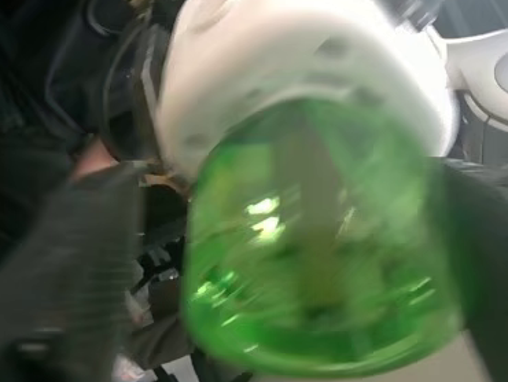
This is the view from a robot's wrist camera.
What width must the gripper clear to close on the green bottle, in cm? 4
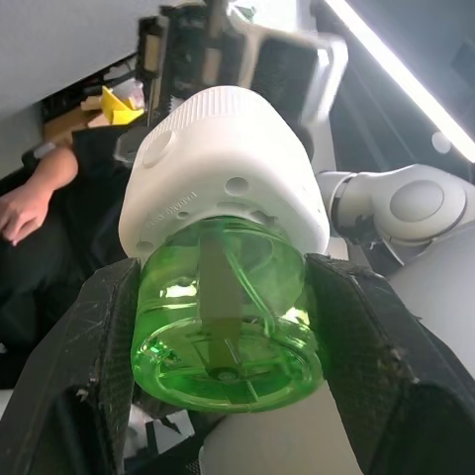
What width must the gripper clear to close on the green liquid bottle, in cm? 4
